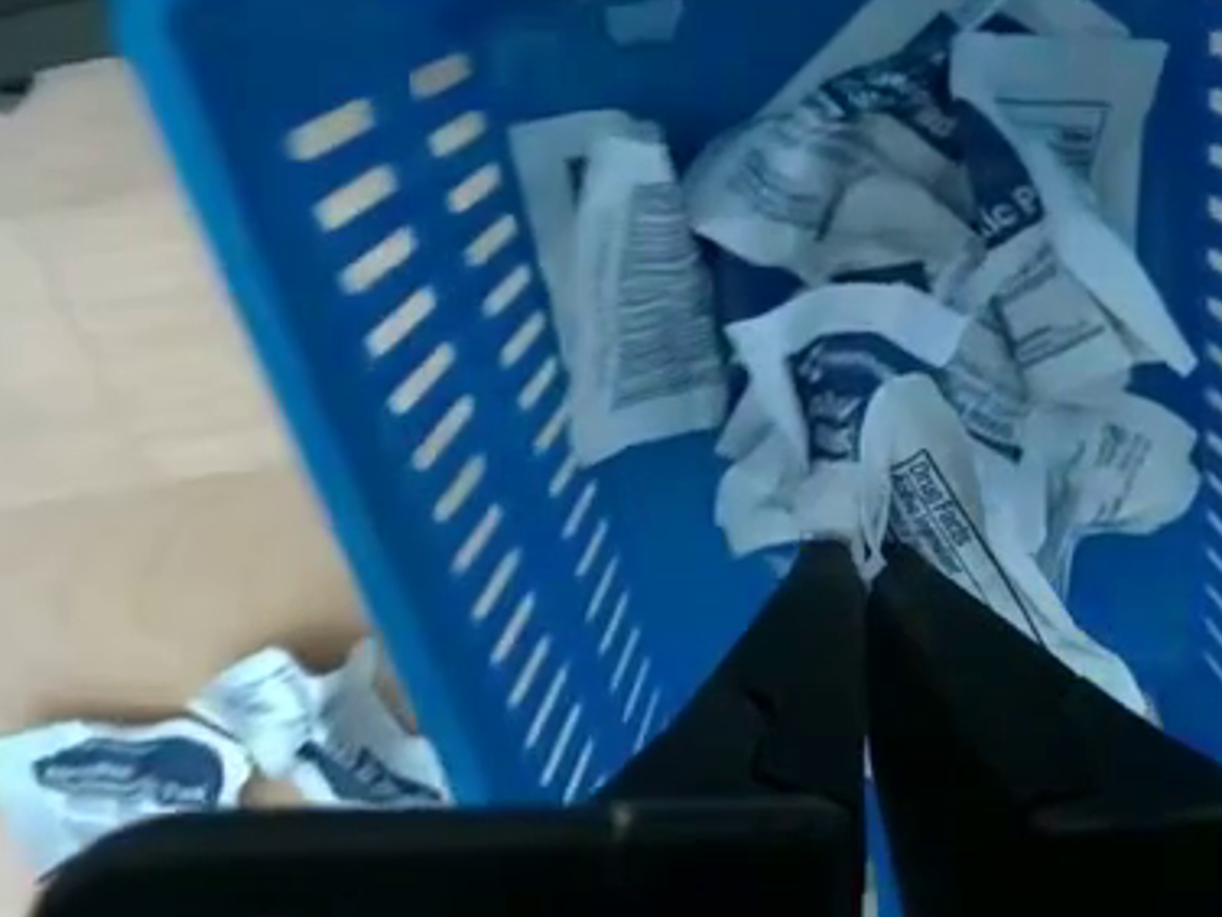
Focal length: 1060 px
1. Range to the small white packet near (641,330)?
A) 61 cm B) 7 cm C) 29 cm D) 14 cm
D)
2. How wide must the gripper open to fit around the small white packet near (641,330) (cm)? No need to be exact.
2 cm
